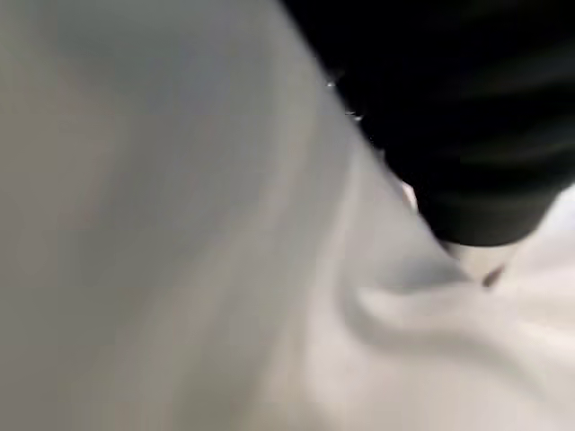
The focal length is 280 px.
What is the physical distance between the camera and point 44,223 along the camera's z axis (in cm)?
13.7

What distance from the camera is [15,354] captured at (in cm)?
12.8

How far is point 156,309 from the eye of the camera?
150 mm

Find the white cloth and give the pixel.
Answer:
[269,296]

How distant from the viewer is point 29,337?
13.0 centimetres

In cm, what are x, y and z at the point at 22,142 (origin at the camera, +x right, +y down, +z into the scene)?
(-12.7, -4.2, 13.1)

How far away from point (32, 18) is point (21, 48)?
1.5 cm

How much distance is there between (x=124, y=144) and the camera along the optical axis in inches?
5.99

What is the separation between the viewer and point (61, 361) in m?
0.133

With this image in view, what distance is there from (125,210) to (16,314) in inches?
2.62

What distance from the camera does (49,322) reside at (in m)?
0.134

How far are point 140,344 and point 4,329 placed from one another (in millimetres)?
58

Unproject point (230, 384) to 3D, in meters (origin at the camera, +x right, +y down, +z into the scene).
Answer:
(-0.034, 0.084, 0.154)

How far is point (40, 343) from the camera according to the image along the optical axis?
131 mm
